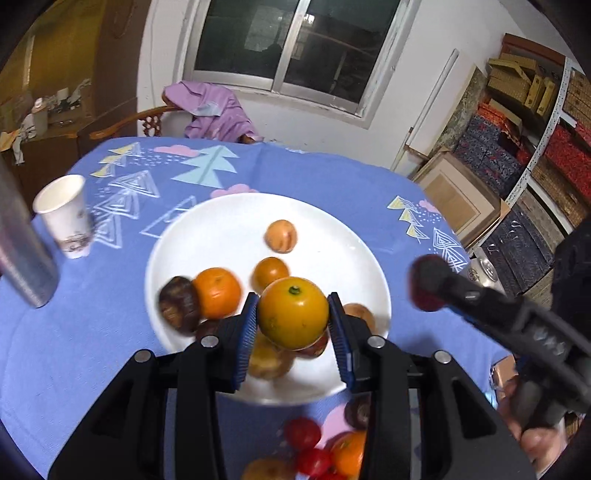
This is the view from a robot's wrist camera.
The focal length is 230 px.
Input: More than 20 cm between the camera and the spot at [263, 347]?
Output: No
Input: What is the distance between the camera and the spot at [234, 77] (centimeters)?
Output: Roughly 102.3 cm
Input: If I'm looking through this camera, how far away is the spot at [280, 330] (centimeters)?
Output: Roughly 9.8 cm
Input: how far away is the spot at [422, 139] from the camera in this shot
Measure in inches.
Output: Roughly 47.4 in
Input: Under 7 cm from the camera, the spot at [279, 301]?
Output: No
